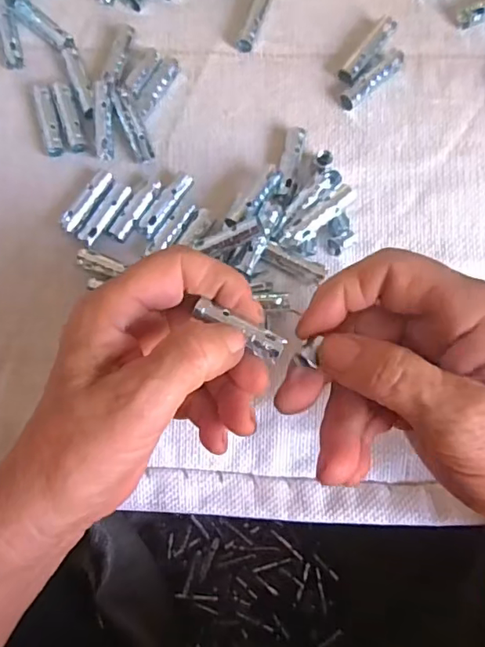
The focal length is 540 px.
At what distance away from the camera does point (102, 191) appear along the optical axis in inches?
11.29

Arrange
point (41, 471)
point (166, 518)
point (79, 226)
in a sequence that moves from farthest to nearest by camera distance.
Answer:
1. point (166, 518)
2. point (79, 226)
3. point (41, 471)

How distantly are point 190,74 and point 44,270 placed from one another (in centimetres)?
13.8

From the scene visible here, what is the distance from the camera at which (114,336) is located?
19.4cm

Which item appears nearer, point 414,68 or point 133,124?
point 133,124

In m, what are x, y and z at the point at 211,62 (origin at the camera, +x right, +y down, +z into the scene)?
(-0.023, -0.145, 0.317)

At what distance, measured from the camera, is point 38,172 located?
0.970 ft

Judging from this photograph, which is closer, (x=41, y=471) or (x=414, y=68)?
(x=41, y=471)

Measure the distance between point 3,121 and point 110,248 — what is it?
0.331 feet

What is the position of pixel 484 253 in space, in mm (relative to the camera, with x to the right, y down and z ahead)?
(122, -34, 311)

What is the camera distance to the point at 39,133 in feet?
0.961

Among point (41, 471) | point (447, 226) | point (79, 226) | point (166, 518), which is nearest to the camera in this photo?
point (41, 471)

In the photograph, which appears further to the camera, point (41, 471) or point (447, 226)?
point (447, 226)

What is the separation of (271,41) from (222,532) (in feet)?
1.313

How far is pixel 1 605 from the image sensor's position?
20.6 centimetres

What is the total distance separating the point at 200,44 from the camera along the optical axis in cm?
31.7

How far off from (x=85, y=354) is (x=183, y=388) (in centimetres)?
3.9

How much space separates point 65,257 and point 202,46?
143 mm

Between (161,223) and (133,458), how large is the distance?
14.4cm

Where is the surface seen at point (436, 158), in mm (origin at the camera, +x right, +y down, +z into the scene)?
(99, -86, 319)

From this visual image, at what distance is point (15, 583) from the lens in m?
0.202

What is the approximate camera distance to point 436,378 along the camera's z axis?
19.7 centimetres

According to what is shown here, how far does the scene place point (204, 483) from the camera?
0.888 ft
